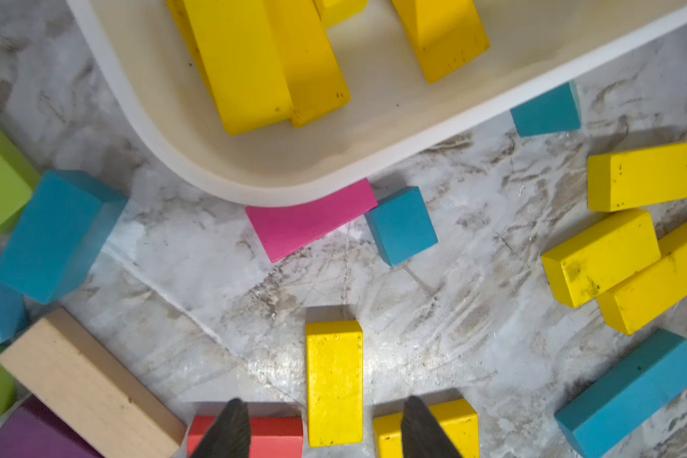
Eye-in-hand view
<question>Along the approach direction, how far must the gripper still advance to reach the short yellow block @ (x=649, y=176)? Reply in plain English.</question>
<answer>The remaining forward travel before the fingers are even with the short yellow block @ (x=649, y=176) is 11.6 cm.</answer>
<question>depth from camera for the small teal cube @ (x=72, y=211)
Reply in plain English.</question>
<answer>The distance from the camera to the small teal cube @ (x=72, y=211) is 13.8 cm.</answer>
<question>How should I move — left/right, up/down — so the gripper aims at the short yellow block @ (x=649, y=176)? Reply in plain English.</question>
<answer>To center the short yellow block @ (x=649, y=176) on the tool axis, the gripper moves 18.0 cm to the right and 2.7 cm up.</answer>
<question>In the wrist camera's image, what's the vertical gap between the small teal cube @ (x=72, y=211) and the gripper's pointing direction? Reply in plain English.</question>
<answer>Seen from the wrist camera, the small teal cube @ (x=72, y=211) sits off the gripper axis vertically, at 3.0 cm up.</answer>
